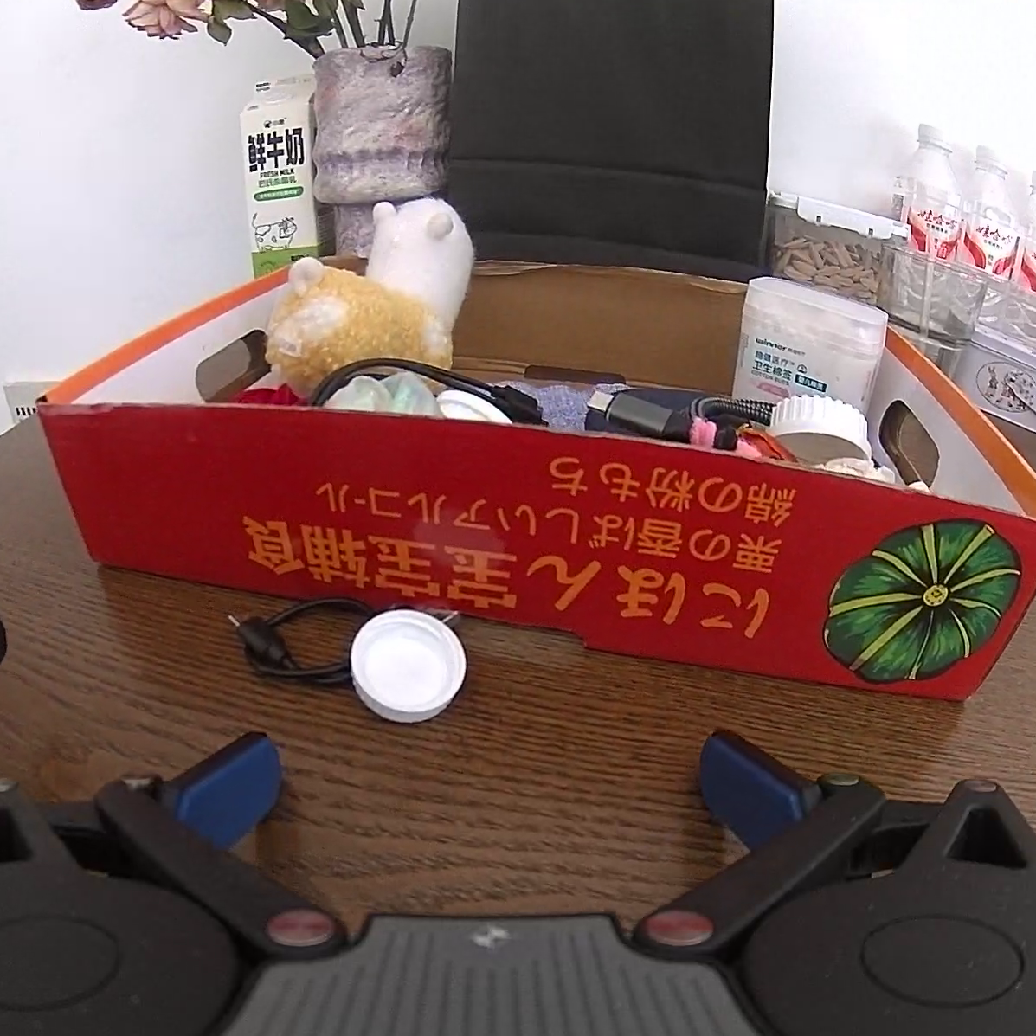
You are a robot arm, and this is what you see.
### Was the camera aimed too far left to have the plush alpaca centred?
no

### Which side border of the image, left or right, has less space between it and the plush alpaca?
left

